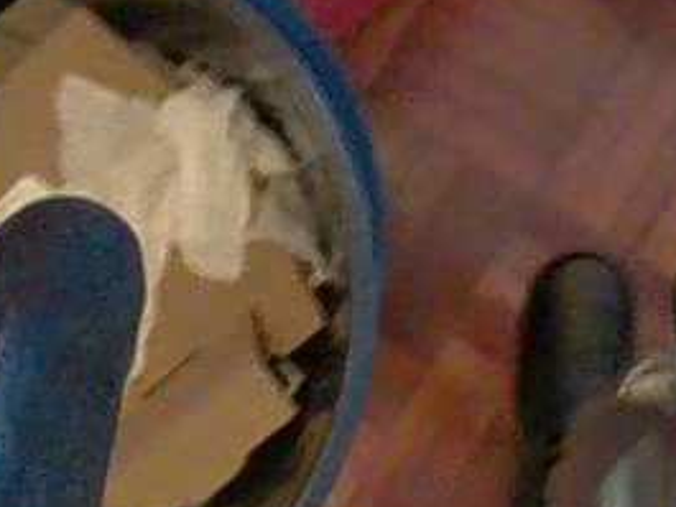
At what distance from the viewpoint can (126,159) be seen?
17.91 inches

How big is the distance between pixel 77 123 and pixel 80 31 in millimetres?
42

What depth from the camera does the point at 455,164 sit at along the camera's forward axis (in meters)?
0.630

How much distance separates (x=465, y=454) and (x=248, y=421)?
230 mm

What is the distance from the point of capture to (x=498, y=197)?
0.630 m

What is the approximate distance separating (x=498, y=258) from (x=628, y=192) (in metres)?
0.089

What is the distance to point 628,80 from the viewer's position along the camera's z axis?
24.47 inches

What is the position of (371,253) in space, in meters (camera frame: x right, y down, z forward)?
(0.012, 0.000, 0.397)

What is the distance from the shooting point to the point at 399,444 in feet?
2.098

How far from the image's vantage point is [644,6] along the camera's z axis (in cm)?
62.0

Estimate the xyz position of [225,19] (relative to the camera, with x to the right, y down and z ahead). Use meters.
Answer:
(-0.044, -0.091, 0.394)

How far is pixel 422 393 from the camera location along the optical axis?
0.637 metres

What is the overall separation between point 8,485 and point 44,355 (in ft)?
0.039

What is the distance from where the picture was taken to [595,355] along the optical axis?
59.3 centimetres

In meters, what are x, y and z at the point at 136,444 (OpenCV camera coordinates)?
(-0.089, 0.084, 0.456)

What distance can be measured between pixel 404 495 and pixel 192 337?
0.773 ft

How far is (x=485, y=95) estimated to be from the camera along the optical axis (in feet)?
2.058
